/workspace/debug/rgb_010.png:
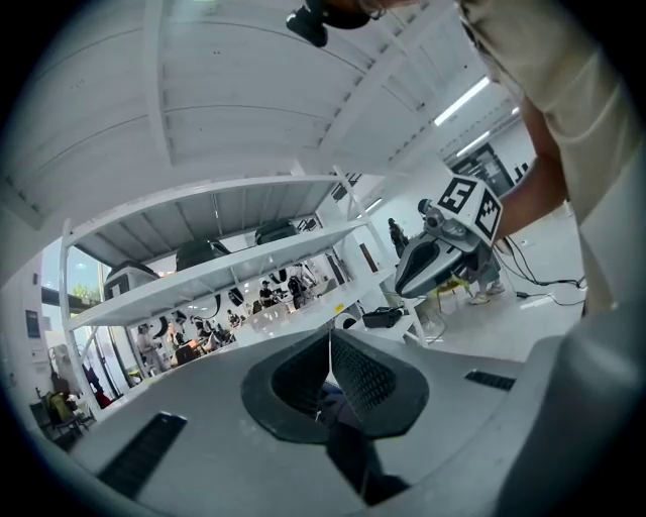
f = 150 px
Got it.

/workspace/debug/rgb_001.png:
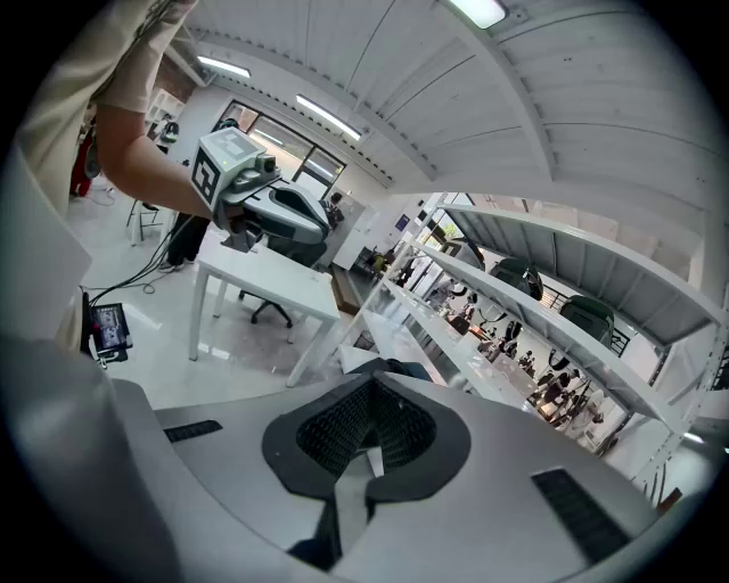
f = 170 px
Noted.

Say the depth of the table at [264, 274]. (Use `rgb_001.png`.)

0.91 m.

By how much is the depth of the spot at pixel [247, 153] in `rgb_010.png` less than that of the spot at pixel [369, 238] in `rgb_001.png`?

3.31 m.

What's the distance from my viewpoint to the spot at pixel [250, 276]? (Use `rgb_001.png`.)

0.82 m.

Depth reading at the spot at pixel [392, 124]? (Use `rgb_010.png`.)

2.08 m.

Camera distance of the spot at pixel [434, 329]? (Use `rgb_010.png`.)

1.51 m.

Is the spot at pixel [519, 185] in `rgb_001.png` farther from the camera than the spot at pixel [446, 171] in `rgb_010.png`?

Nope.

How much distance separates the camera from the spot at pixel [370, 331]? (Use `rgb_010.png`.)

1.15 m.

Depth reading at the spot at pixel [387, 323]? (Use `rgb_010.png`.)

1.07 m.

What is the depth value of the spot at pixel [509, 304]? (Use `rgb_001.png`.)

1.02 m.

